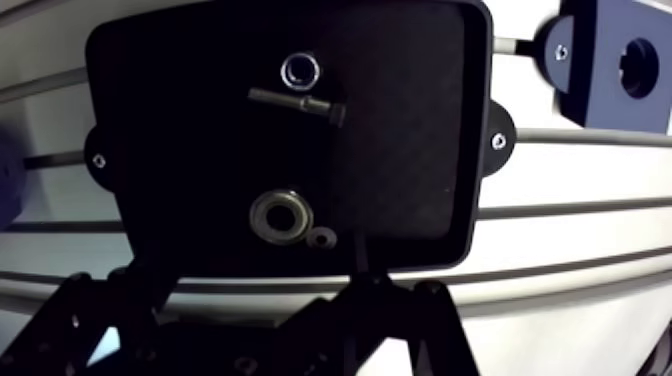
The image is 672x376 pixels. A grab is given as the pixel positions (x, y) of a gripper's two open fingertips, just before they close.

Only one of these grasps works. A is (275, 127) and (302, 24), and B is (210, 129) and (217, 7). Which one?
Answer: A

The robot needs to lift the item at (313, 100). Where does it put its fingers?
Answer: [[290, 129], [313, 29]]

